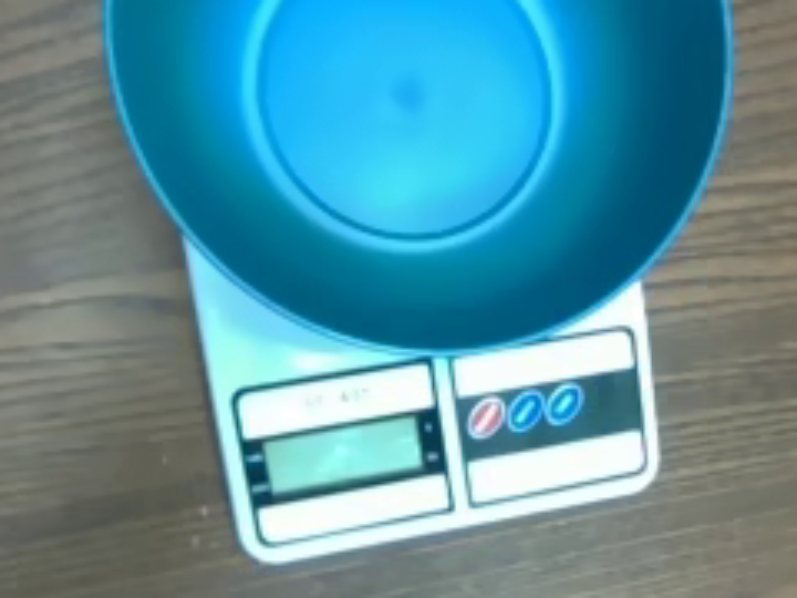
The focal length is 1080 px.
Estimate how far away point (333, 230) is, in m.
0.342
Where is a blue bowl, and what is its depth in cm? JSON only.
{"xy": [420, 11], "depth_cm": 34.6}
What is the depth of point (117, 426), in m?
0.367
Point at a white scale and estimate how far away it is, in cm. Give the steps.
Position in the image: (390, 446)
Edge pixels: (217, 410), (645, 335)
Span in the image = √((645 - 217)² + (410 - 335)²) = 435 px
True span ≈ 15.0 cm
Depth = focal length × true span / span in the image = 1080 × 15.0 / 435 = 37.2 cm
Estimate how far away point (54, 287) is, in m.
0.359
